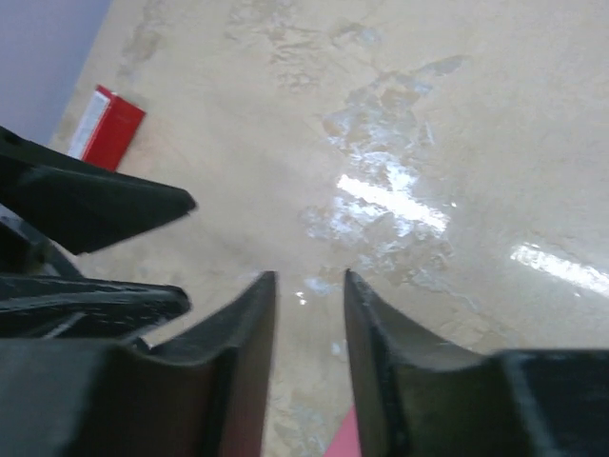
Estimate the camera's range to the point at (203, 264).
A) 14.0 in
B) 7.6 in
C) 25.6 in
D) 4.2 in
A)
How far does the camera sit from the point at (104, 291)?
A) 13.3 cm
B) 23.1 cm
A)
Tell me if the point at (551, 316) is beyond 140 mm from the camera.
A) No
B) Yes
B)
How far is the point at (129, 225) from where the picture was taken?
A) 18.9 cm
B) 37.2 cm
A)
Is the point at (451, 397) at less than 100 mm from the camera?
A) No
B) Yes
B)
